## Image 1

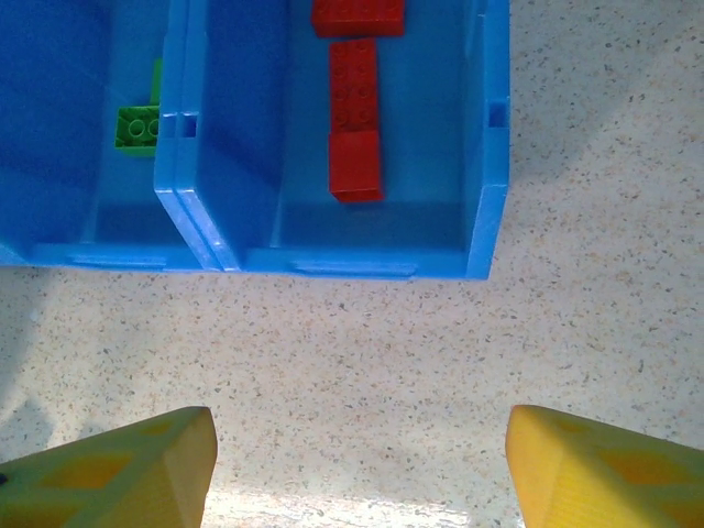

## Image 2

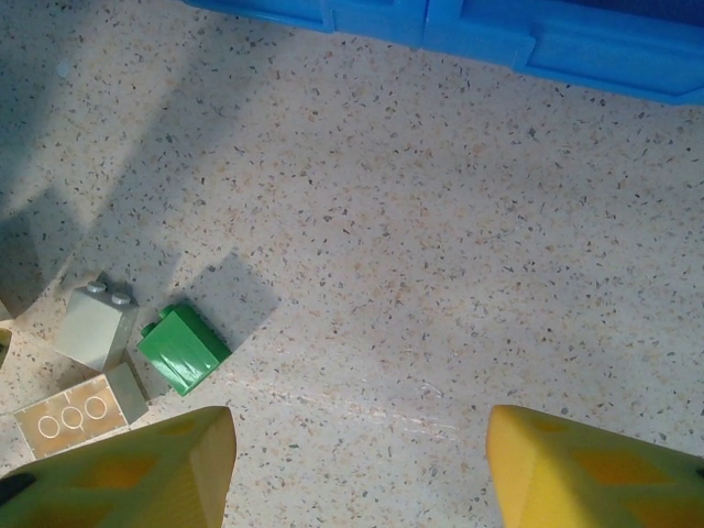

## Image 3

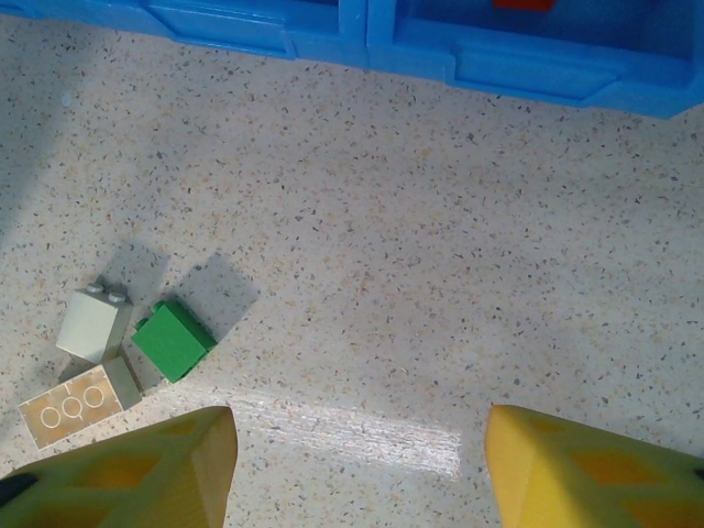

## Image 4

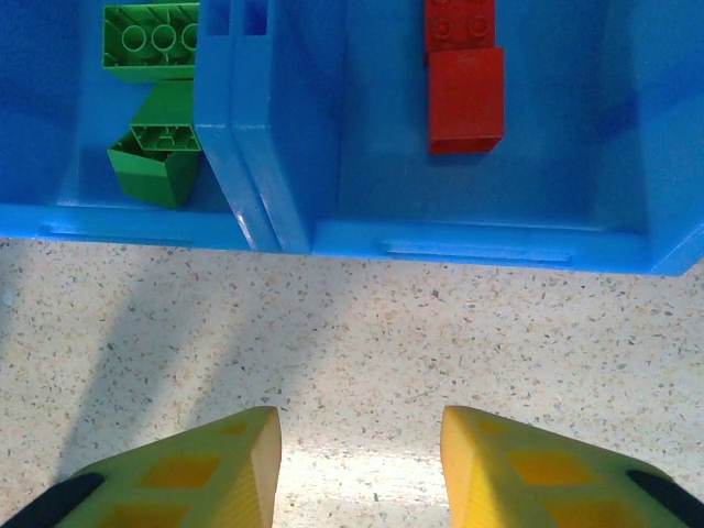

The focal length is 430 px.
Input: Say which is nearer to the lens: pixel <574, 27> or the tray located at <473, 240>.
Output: tray located at <473, 240>
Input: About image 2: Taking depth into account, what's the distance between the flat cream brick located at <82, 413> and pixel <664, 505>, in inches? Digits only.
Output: 10.4
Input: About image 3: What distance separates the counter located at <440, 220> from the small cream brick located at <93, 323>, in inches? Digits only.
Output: 8.6
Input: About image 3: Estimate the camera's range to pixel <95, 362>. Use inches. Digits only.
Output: 10.3
